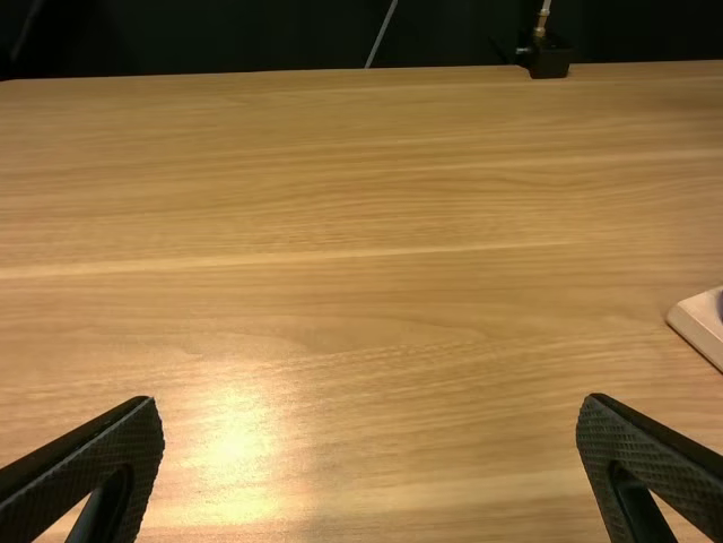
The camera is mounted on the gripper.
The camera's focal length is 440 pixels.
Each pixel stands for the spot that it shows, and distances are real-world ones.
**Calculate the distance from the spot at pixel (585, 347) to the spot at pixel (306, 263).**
182 millimetres

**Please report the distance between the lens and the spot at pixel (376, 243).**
319 millimetres

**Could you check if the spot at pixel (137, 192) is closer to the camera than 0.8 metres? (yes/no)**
yes

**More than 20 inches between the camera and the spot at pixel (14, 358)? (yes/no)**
no

